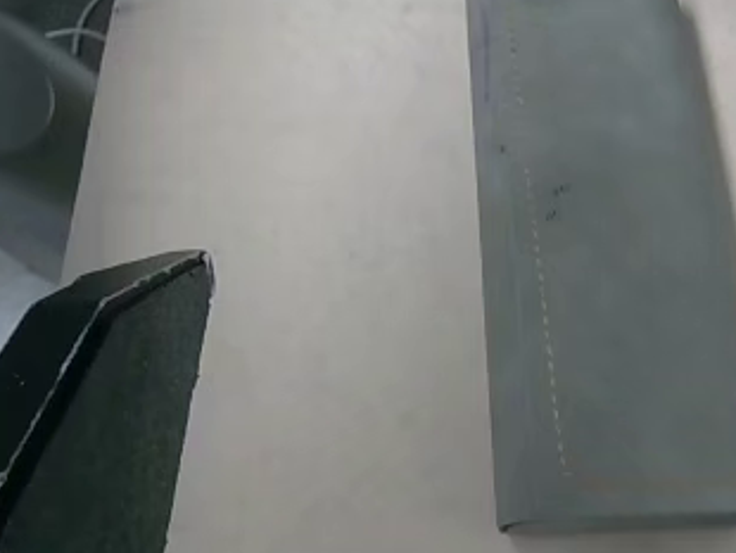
the spot at pixel column 665, row 91 observed depth:
234 millimeters
nearest to cam (the spot at pixel column 193, row 267|the spot at pixel column 552, row 110):
the spot at pixel column 193, row 267
the spot at pixel column 706, row 544/the spot at pixel column 117, row 345 closer to camera:
the spot at pixel column 117, row 345
the spot at pixel column 476, row 456 range from camera:
215 millimeters
the spot at pixel column 563, row 302 z-depth:
214 millimeters
